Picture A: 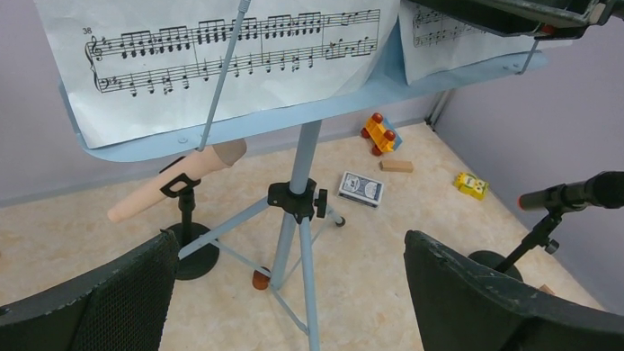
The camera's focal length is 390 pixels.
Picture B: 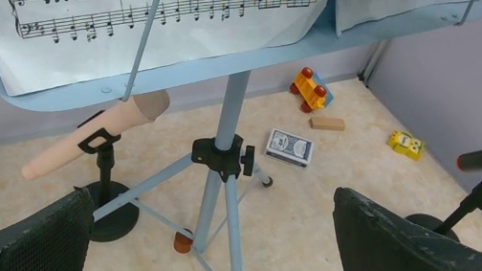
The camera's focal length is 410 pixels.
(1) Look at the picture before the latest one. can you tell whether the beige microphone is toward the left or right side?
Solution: left
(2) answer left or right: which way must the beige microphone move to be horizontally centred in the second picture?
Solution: right
